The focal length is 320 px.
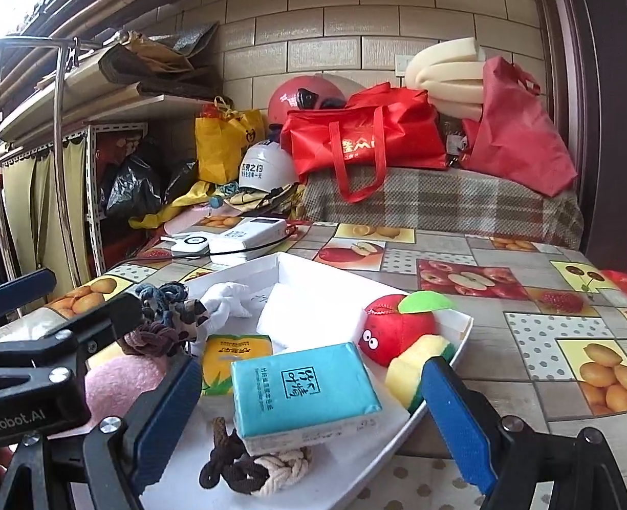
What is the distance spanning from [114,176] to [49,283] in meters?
1.009

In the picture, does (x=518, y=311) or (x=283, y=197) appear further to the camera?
(x=283, y=197)

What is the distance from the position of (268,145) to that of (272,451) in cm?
91.1

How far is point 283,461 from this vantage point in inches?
5.60

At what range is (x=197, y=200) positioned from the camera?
974 millimetres

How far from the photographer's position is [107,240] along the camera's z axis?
3.305ft

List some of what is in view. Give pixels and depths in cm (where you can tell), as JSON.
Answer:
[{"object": "yellow-green sponge", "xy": [417, 367]}, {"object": "red apple plush", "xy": [397, 328], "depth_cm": 23.2}, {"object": "teal tissue pack", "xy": [305, 395], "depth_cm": 15.0}, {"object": "table", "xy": [545, 316], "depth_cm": 30.9}]

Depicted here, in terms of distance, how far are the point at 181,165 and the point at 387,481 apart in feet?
3.511

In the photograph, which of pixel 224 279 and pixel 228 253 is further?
pixel 228 253

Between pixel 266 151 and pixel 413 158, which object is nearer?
pixel 413 158

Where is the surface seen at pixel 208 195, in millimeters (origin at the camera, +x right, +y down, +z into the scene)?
(-346, -199, 989)

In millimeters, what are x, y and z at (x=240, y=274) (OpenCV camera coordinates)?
(-85, 23, 361)

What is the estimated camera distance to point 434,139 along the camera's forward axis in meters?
0.711

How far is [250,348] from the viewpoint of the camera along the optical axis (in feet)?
0.745

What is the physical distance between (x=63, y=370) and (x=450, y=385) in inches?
5.12

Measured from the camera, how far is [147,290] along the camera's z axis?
0.736 ft

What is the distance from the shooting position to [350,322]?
23.8cm

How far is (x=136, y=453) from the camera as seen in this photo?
5.8 centimetres
